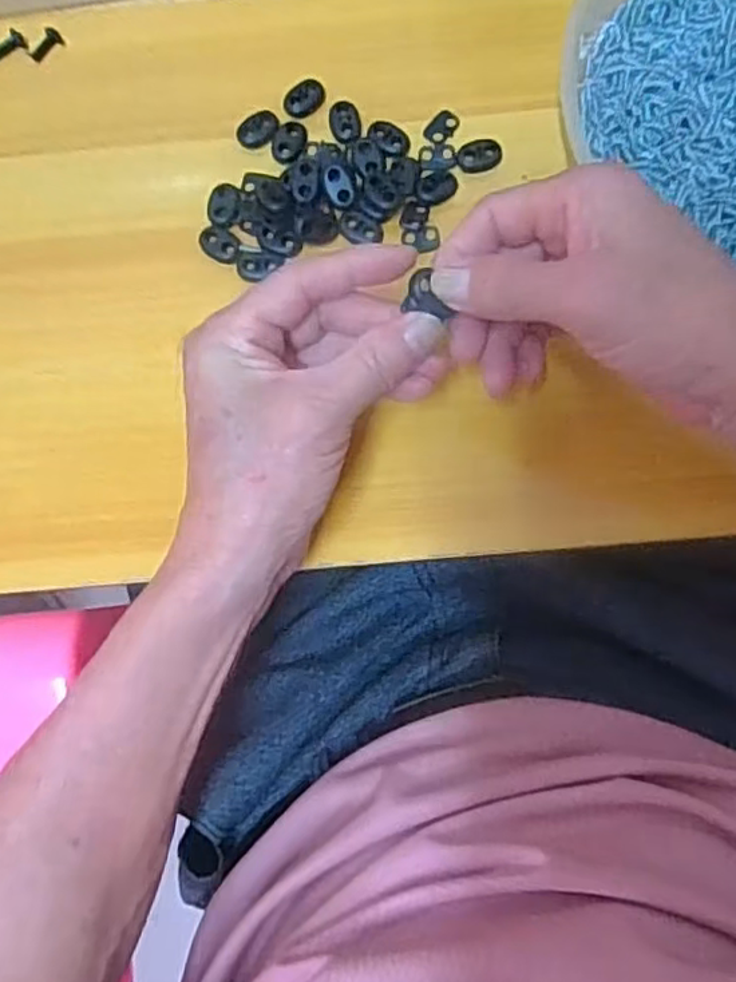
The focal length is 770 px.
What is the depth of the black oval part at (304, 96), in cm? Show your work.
Edge pixels: (286, 113), (322, 85)
Physical span: about 2.3 cm
Apparent span = sqrt((322 - 286)^2 + (113 - 85)^2) = 46 px
Distance from the camera = focal length * physical span / apparent span = 770 * 2.3 / 46 = 38.5 cm
